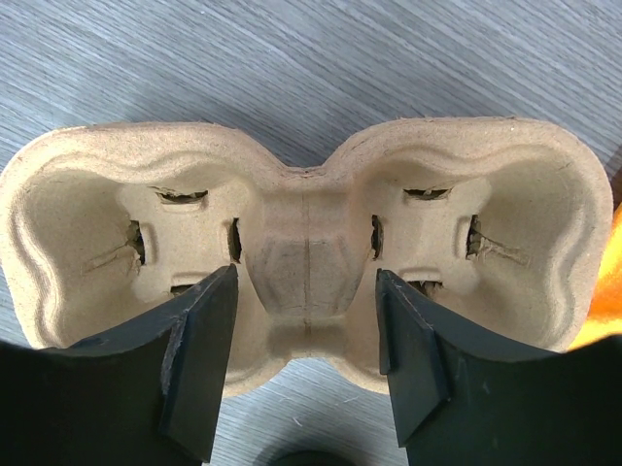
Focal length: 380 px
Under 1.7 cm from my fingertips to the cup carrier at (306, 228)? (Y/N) N.
